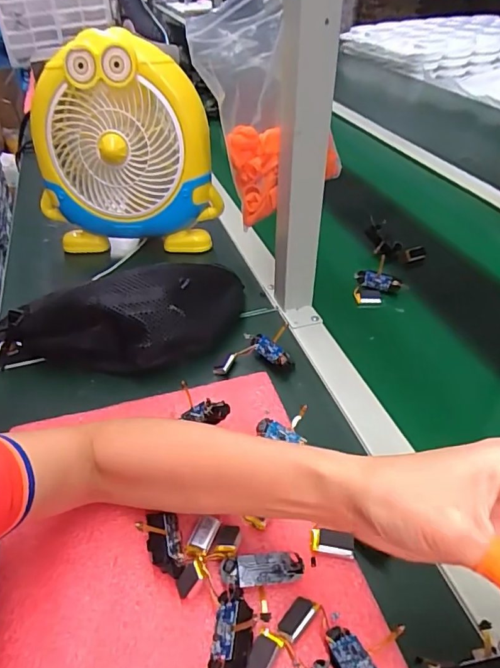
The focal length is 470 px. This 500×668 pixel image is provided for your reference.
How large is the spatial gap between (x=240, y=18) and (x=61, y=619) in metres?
0.528

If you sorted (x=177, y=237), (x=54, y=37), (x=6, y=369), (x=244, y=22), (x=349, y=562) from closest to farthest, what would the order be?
(x=349, y=562), (x=244, y=22), (x=6, y=369), (x=177, y=237), (x=54, y=37)

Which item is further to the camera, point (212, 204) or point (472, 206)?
point (472, 206)

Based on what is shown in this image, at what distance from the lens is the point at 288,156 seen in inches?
21.56

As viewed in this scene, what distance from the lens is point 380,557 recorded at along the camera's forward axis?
0.355 metres

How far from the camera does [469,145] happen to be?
1.324 m

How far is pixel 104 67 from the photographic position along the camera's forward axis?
22.78 inches

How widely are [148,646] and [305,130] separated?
0.472 m

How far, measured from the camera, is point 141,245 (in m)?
0.726

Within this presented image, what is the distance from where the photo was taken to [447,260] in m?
0.697

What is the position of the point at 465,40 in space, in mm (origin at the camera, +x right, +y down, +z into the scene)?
(688, -938, 1634)

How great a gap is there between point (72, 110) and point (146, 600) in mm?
602

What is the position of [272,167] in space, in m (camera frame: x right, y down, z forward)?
(0.022, -0.172, 0.509)

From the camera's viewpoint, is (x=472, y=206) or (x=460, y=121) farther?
(x=460, y=121)

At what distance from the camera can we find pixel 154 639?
298 mm

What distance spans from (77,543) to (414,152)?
101.0cm

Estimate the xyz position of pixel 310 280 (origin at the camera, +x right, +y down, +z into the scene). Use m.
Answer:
(0.078, -0.069, 0.635)

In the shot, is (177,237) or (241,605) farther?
(177,237)

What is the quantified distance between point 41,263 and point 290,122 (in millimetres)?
432

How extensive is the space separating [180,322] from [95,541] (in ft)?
0.779

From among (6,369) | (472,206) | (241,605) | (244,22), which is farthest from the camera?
(472,206)

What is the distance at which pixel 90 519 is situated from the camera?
365 millimetres

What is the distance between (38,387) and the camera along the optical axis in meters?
0.516
